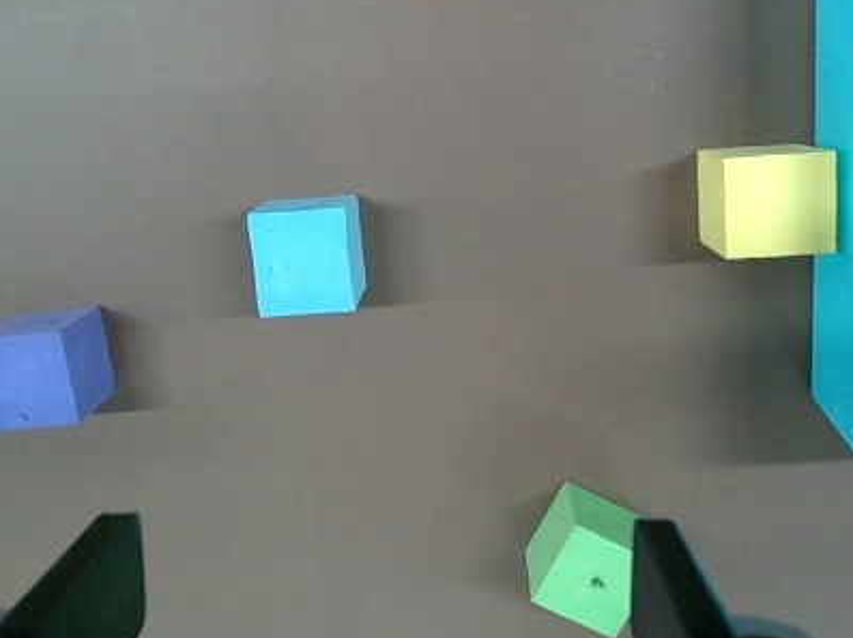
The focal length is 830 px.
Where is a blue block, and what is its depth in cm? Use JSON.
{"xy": [304, 241], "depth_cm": 48.4}
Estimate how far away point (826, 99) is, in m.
0.501
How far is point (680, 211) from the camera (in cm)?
53.8
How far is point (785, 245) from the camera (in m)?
0.482
